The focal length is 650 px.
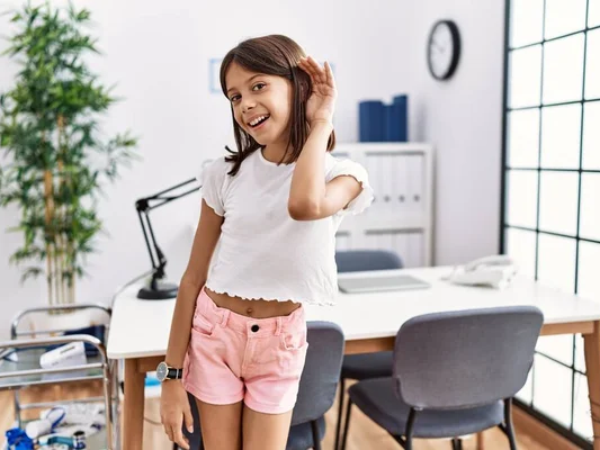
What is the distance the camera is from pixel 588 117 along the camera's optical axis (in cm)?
261

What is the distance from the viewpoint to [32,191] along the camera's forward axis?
3637 mm

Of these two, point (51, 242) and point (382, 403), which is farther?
point (51, 242)

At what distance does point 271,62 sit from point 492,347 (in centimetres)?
109

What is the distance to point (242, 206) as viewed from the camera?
131 centimetres

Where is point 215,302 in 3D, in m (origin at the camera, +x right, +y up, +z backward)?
(-0.17, -0.16, -1.35)

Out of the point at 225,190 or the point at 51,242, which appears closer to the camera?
the point at 225,190

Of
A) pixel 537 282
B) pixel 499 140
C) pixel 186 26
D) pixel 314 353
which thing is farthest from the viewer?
pixel 186 26

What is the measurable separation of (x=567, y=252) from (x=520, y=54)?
95 centimetres

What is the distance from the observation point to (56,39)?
3396mm

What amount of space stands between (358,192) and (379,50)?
2983 mm

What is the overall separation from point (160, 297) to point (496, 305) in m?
1.16

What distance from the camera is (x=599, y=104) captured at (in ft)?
8.33

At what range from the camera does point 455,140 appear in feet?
11.8

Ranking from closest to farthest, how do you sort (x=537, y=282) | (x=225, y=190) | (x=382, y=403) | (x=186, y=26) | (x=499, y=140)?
1. (x=225, y=190)
2. (x=382, y=403)
3. (x=537, y=282)
4. (x=499, y=140)
5. (x=186, y=26)

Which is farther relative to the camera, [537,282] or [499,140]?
[499,140]

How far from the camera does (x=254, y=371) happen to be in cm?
132

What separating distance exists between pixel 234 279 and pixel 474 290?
1.33 metres

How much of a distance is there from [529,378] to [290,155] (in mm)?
2202

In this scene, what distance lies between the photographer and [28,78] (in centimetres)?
339

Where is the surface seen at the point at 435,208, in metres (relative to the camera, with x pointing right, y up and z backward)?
(0.80, 0.10, -3.89)

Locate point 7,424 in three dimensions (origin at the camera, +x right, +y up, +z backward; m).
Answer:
(-1.40, -0.96, -3.14)

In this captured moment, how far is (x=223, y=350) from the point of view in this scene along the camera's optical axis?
51.8 inches
